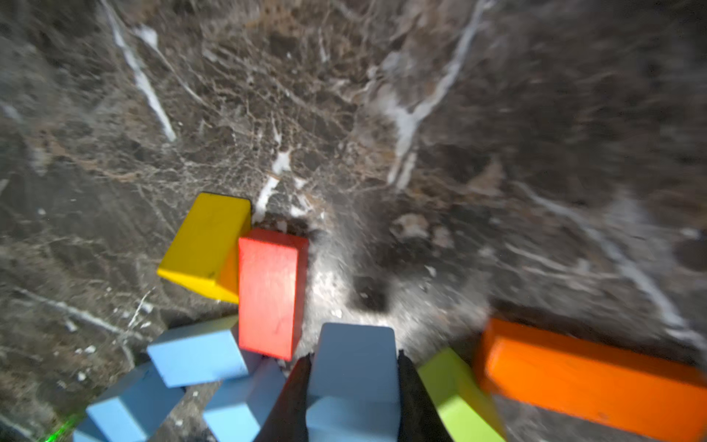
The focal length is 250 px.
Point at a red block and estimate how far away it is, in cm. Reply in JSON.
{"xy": [271, 252], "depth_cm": 11.4}
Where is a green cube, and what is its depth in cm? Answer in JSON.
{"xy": [465, 406], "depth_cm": 10.0}
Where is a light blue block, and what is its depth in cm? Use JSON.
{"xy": [195, 353], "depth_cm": 14.0}
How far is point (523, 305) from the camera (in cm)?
11.6
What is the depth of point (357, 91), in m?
0.104
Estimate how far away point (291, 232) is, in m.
0.126
